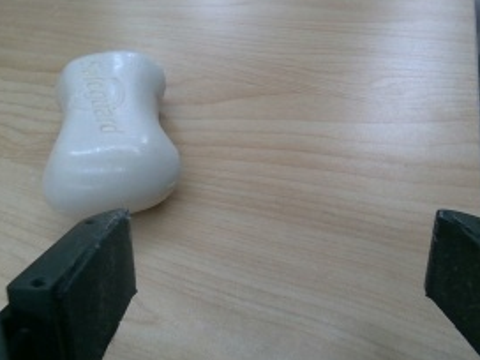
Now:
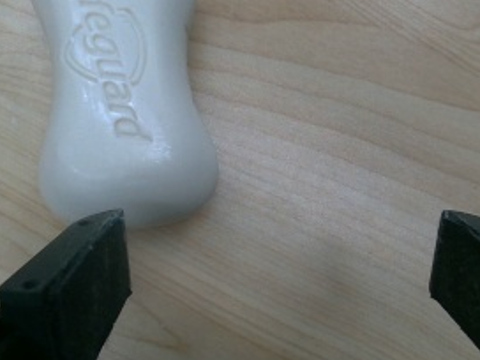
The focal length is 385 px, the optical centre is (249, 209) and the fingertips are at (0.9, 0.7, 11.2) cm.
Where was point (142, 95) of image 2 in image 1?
[120, 113]
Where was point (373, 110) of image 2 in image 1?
[306, 134]
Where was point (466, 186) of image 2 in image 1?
[398, 166]
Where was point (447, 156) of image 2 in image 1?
[374, 151]
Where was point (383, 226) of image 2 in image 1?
[334, 203]
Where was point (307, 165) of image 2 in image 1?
[259, 172]
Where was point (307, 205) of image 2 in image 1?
[264, 198]
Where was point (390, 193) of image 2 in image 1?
[334, 180]
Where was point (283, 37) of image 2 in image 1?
[231, 107]
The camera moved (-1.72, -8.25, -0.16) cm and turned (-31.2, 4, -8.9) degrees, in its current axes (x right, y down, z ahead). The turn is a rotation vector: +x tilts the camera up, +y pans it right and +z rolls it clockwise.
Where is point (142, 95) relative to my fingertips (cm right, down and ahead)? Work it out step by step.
Same point in image 1: (120, 113)
Lens distortion: small
Without the rotation = (120, 113) rotated by (31.2, -4, 8.9) degrees = (74, -223)
Disparity in y = -223 − 95 = -318 px
Pixels from centre = -223 − 209 = -432 px
Depth = (focal length × move down − pixels from centre × move ahead) / disparity = (385 × (-8.25) − (-432) × (-0.16)) / (-318) = (-3176.25 − 69.12) / (-318) = -3245.37 / (-318) = 10.2 cm
Right of the camera = (x − centre x) × depth / focal length = (142 − 249) × 10.2 / 385 = -2.8 cm
Down from the camera = (y − centre y) × depth / focal length = (95 − 209) × 10.2 / 385 = -3.0 cm
Offset = (right, down, depth) − fingertips = (-2.8, -3.0, 10.2) − (0.9, 0.7, 11.2) = (-3.7, -3.7, -1.0) cm
If I closed now, would that point be between the fingertips? no
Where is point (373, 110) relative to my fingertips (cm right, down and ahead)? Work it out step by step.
Same point in image 1: (306, 134)
Lens distortion: small
Without the rotation = (306, 134) rotated by (31.2, -4, 8.9) degrees = (326, -124)
Disparity in y = -124 − 110 = -234 px
Pixels from centre = -124 − 209 = -333 px
Depth = (focal length × move down − pixels from centre × move ahead) / disparity = (385 × (-8.25) − (-333) × (-0.16)) / (-234) = (-3176.25 − 53.28) / (-234) = -3229.53 / (-234) = 13.8 cm
Right of the camera = (x − centre x) × depth / focal length = (373 − 249) × 13.8 / 385 = 4.4 cm
Down from the camera = (y − centre y) × depth / focal length = (110 − 209) × 13.8 / 385 = -3.5 cm
Offset = (right, down, depth) − fingertips = (4.4, -3.5, 13.8) − (0.9, 0.7, 11.2) = (3.5, -4.2, 2.6) cm
If I closed now, would that point be between the fingertips? no
